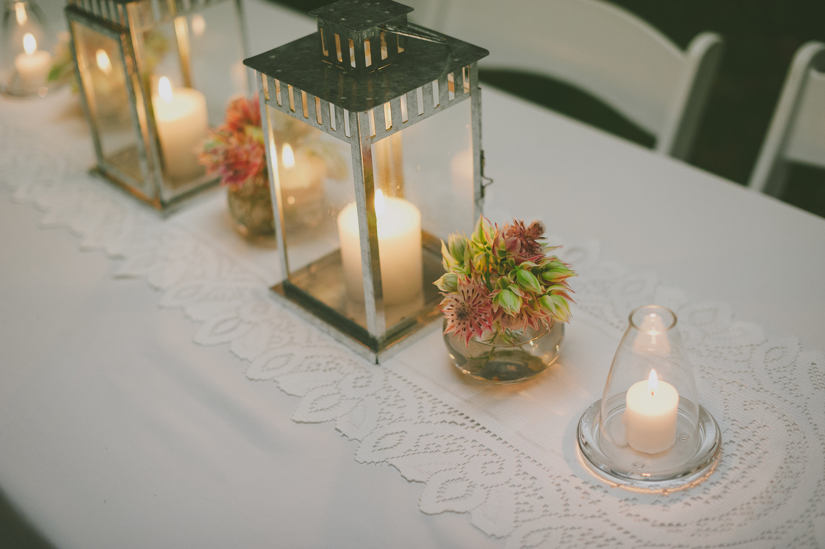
[request] How far from the camera would you say the glass vase with flowers near (504, 301) is?
A) 23.6 centimetres B) 12.2 centimetres C) 45.4 centimetres D) 87.5 centimetres
[reply] D)
[request] i need the depth for the glass candle plate near (647, 464)
A) 86.0 centimetres B) 137.3 centimetres
[reply] A)
[request] The lantern roof near (370, 84) is it farther from camera than the spot at (37, 208)?
A) No B) Yes
[reply] A)
[request] Does the white pillar candle near (388, 248) fall at a range of less than 200 centimetres from the camera?
A) No B) Yes
[reply] B)
[request] Relative to the camera, is the spot at (656, 262) nearer than the spot at (495, 287)?
A) No B) Yes
[reply] A)
[request] I'd like to know the distance between the spot at (439, 202) and the white pillar candle near (388, 248).
A) 33.4 centimetres B) 3.4 centimetres C) 15.6 centimetres D) 7.3 centimetres
[reply] D)
[request] depth from camera for the spot at (439, 202)
A) 156.3 centimetres B) 99.6 centimetres
[reply] B)
